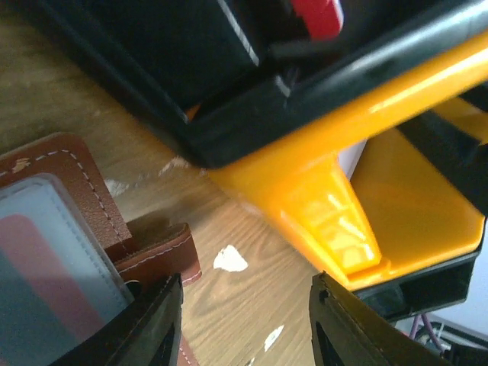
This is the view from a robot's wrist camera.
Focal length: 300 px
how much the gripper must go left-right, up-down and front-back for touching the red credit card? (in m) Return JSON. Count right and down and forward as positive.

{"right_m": 0.012, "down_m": -0.076, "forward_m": -0.017}

